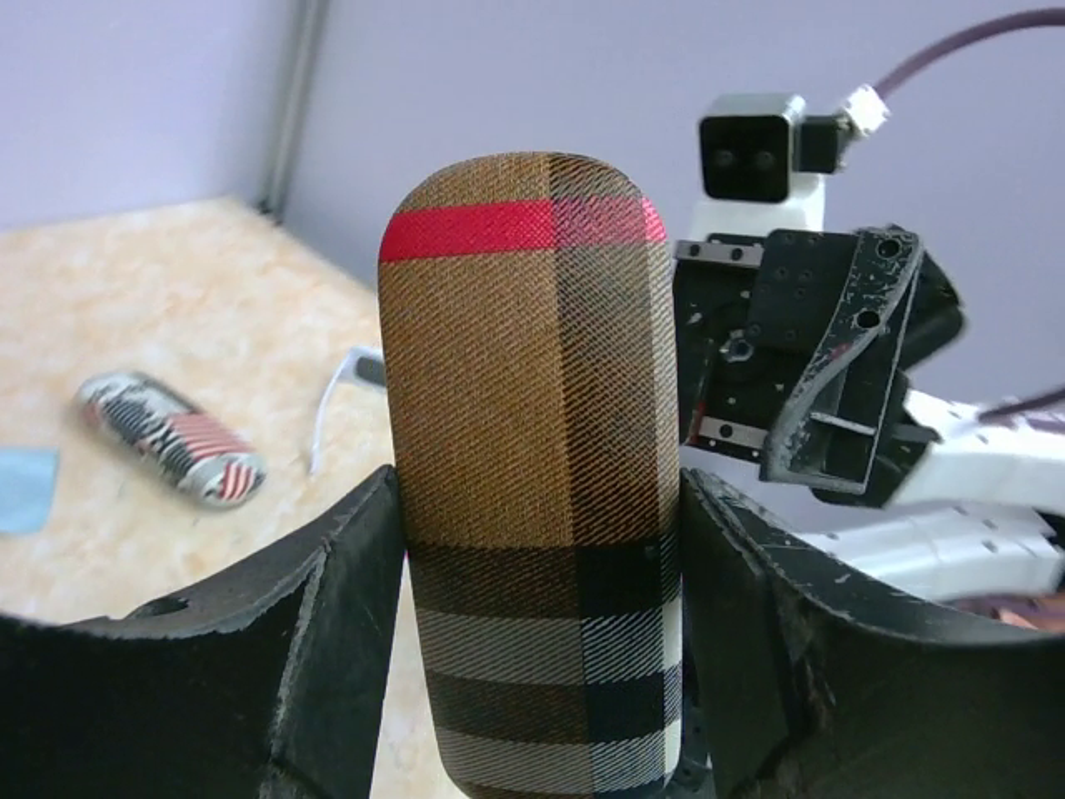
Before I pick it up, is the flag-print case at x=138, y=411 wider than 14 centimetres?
nope
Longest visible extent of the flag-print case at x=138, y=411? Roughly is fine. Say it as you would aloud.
sixteen centimetres
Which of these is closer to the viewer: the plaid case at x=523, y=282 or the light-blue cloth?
the plaid case
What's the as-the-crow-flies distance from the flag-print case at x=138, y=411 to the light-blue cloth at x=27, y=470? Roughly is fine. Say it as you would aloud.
eight centimetres
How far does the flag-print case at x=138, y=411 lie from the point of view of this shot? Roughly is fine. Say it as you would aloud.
fifty centimetres
